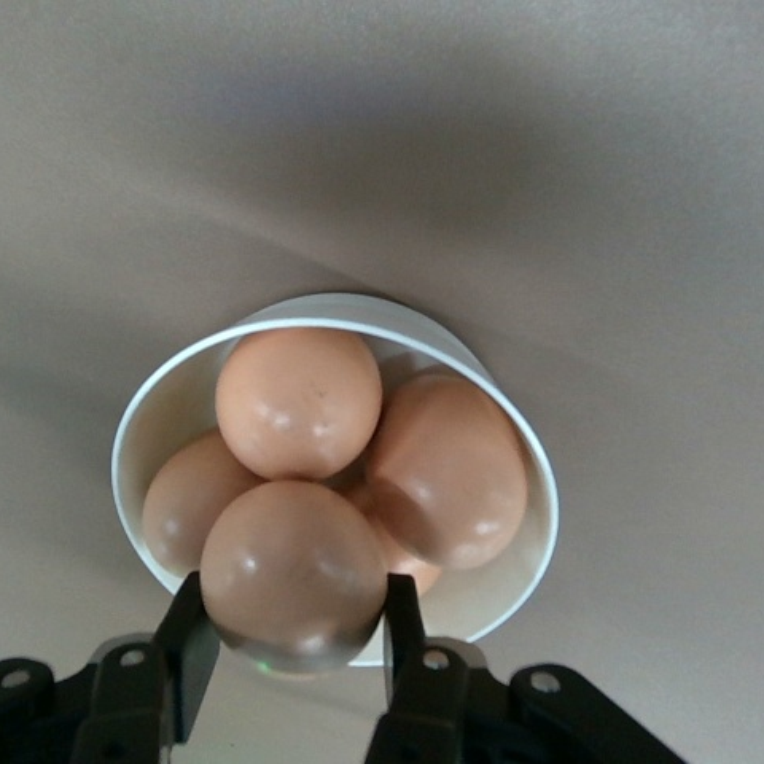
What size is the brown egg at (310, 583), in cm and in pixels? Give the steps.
Physical size: about 4.2 cm
Opposite edges: (211, 533), (377, 617)
Apparent size = sqrt((377 - 211)^2 + (617 - 533)^2) = 186 px
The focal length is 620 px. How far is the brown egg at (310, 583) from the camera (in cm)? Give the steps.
Distance = focal length * physical size / apparent size = 620 * 4.2 / 186 = 14.0 cm
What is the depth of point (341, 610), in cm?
13.3
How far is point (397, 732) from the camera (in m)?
0.09
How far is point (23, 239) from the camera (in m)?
0.18
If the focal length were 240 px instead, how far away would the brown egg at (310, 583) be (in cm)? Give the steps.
Distance = focal length * physical size / apparent size = 240 * 4.2 / 186 = 5.4 cm
